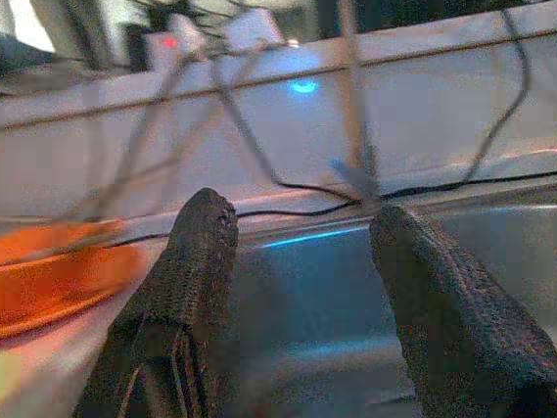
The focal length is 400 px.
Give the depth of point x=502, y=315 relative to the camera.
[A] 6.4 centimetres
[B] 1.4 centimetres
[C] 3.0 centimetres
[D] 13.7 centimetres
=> [A] 6.4 centimetres
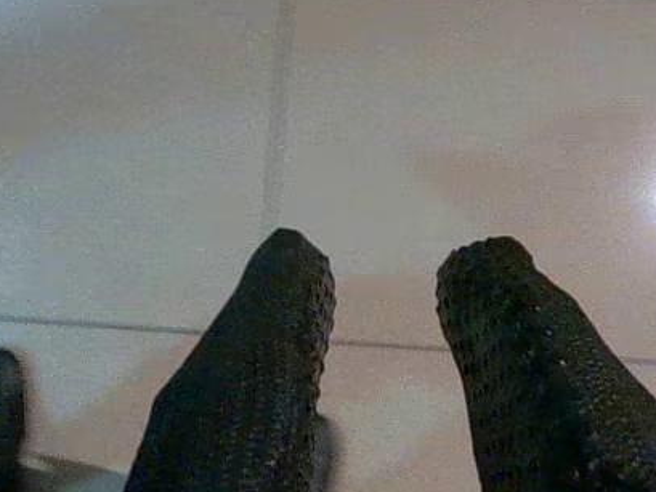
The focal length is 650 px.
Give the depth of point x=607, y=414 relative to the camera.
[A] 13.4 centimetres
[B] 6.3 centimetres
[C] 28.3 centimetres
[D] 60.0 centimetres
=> [B] 6.3 centimetres
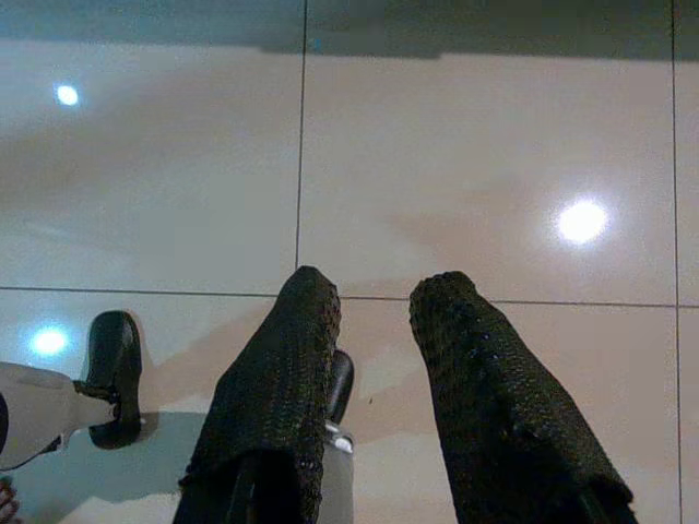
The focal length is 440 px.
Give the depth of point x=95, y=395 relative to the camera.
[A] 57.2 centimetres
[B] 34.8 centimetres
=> [A] 57.2 centimetres
